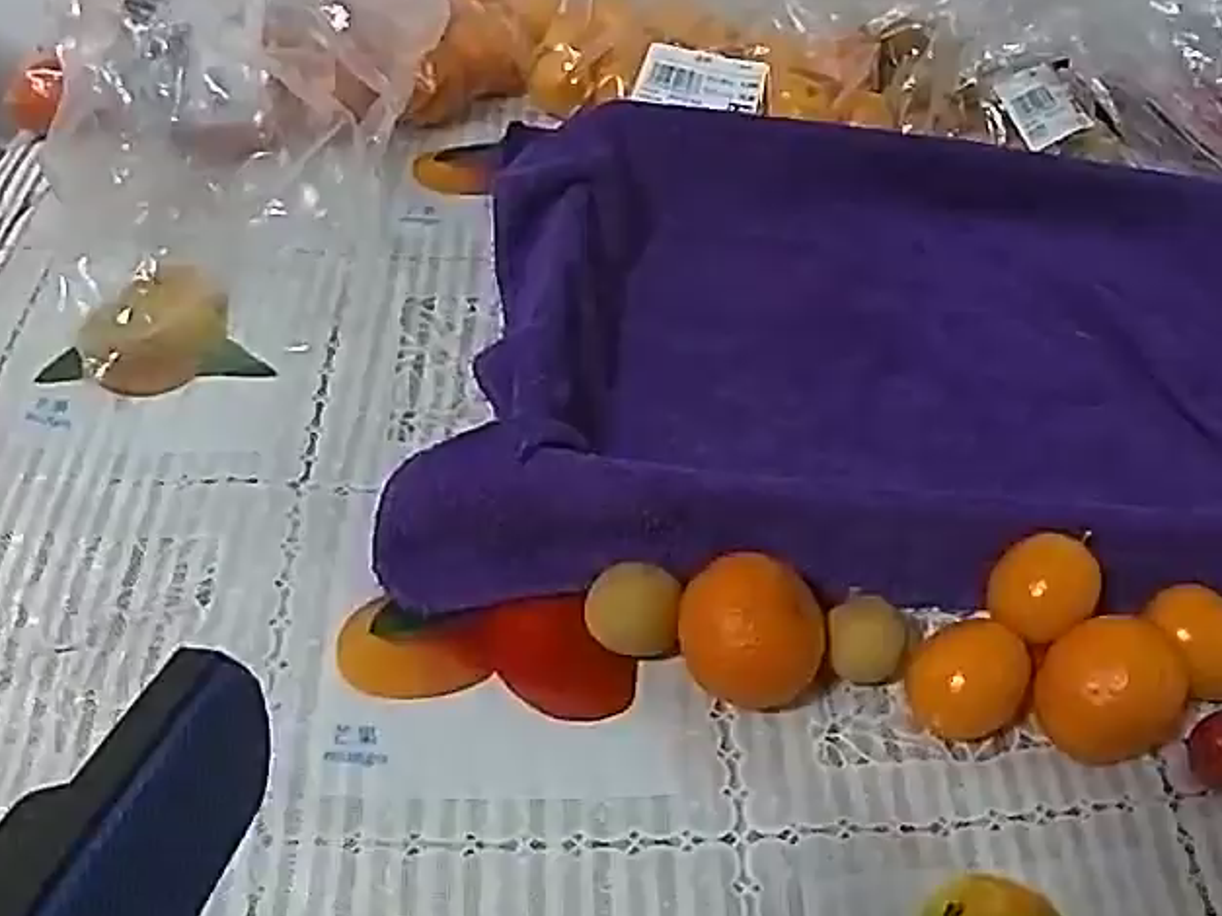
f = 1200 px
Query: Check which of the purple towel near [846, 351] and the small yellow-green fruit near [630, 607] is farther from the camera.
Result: It would be the purple towel.
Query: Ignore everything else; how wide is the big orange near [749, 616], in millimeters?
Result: Somewhere near 39 millimeters.
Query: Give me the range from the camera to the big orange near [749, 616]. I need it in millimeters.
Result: The depth is 307 millimeters.
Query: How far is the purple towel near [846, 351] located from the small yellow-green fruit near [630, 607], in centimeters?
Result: My estimate is 14.9 centimeters.
